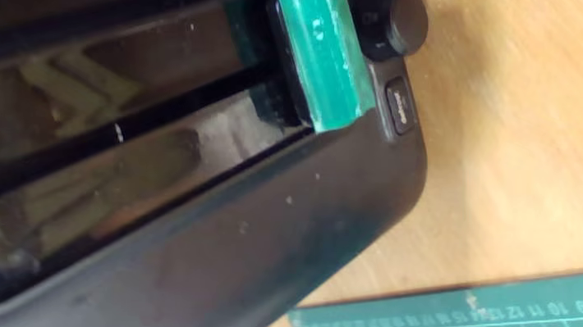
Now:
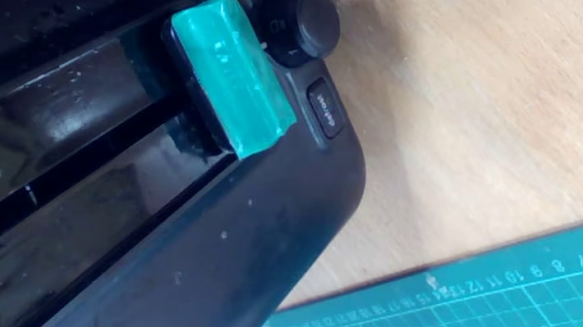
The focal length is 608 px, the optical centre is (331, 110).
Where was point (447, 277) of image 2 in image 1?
[487, 299]
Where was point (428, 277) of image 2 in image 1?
[468, 296]
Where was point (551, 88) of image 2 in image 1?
out of view
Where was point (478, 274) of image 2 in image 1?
[520, 300]
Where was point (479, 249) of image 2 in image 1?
[527, 276]
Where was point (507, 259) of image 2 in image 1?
[554, 290]
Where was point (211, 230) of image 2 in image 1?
[279, 194]
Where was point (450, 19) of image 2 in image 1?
[536, 40]
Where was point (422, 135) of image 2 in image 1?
[488, 151]
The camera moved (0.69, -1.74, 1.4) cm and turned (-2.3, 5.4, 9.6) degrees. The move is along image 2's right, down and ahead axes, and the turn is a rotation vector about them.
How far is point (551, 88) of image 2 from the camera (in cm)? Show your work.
In image 1: out of view, so can't triangulate
Depth ≈ 29.5 cm
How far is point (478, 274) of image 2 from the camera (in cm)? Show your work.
In image 1: (520, 300)
Lens distortion: small
Without the rotation = (520, 300) rotated by (2.3, -5.4, -9.6) degrees = (483, 241)
Shift in y = 241 - 274 = -33 px
Pixels from centre = 241 - 110 = 131 px
Depth = (focal length · move down - pixels from centre · move ahead) / shift = (608 · (-1.74) - 131 · 1.4) / (-33) = (-1057.92 - 183.4) / (-33) = -1241.32 / (-33) = 37.6 cm
